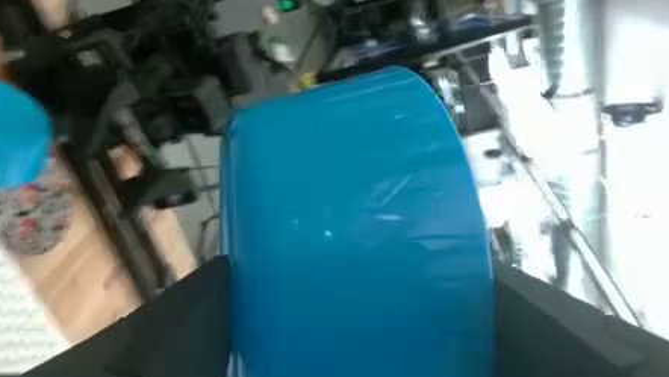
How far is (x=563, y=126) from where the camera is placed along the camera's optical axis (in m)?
4.894

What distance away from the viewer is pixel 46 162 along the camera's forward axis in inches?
19.09

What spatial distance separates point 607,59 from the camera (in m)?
4.543

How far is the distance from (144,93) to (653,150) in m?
4.612

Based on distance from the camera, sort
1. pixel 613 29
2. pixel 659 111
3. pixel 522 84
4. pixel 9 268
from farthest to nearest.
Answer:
pixel 522 84, pixel 613 29, pixel 659 111, pixel 9 268

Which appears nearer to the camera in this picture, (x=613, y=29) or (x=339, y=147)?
(x=339, y=147)

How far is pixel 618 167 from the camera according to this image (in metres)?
4.588

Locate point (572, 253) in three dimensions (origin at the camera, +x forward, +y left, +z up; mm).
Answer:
(4904, -2318, -637)

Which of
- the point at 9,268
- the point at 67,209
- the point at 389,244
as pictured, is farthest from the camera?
the point at 67,209

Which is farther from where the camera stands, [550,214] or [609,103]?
[550,214]

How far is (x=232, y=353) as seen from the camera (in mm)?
97

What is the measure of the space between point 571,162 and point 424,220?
5.311 metres

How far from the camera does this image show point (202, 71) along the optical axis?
492 millimetres

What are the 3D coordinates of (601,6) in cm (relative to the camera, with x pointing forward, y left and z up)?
(449.0, -237.3, 161.8)

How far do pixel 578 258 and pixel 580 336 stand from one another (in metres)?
5.361

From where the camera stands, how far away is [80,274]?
610mm

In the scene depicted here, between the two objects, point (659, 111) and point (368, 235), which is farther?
point (659, 111)

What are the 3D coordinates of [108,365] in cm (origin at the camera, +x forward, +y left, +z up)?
(5.8, 2.8, -2.2)

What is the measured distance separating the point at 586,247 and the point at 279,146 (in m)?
5.128

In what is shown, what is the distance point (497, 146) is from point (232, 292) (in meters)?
5.506

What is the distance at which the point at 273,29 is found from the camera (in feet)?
4.116

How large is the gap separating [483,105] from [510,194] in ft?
3.294

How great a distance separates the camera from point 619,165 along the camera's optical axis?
4.563 m
